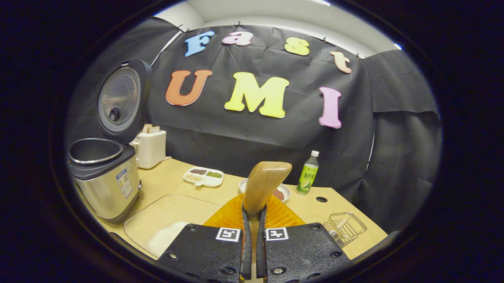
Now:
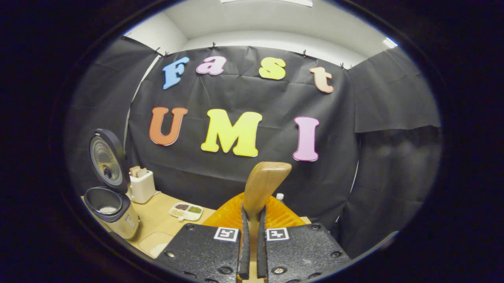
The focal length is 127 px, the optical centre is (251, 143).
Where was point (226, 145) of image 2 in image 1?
[252, 105]
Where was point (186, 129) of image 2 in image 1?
[208, 89]
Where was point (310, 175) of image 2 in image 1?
[331, 145]
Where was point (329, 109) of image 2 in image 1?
[348, 86]
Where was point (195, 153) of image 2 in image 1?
[216, 113]
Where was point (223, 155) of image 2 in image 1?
[248, 115]
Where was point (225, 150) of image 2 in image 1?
[251, 109]
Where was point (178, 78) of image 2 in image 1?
[202, 47]
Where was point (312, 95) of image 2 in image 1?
[334, 72]
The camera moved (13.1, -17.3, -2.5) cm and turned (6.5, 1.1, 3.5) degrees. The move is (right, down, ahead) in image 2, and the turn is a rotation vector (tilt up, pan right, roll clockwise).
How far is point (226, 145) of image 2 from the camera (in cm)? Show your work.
In image 1: (252, 105)
Lens distortion: too large to triangulate
Depth by eye ~ 73.8 cm
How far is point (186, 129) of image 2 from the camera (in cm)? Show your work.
In image 1: (208, 89)
Lens distortion: too large to triangulate
Depth by eye ~ 72.8 cm
